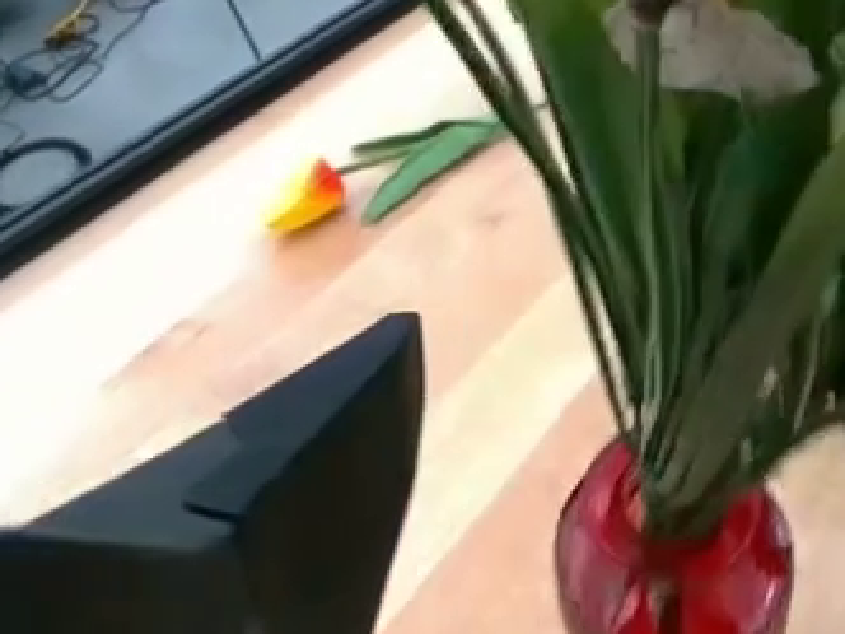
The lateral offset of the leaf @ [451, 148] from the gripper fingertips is 6.6 centimetres to the left.
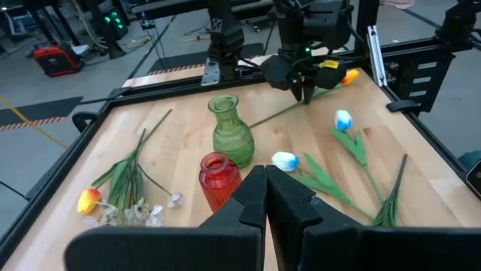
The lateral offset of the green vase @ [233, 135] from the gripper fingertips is 2.6 centimetres to the left.
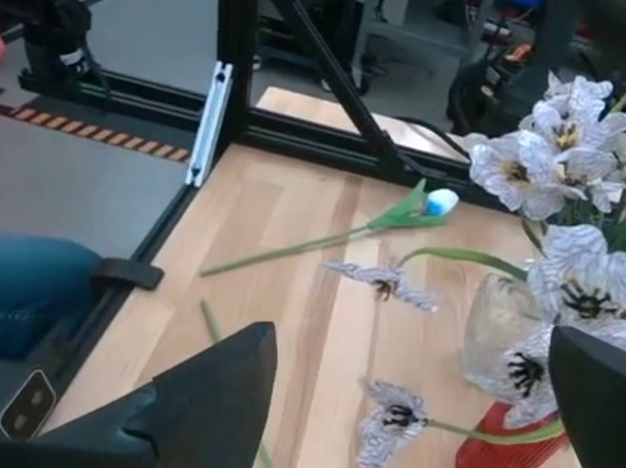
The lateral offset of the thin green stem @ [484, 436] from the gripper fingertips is 6.9 centimetres to the right.
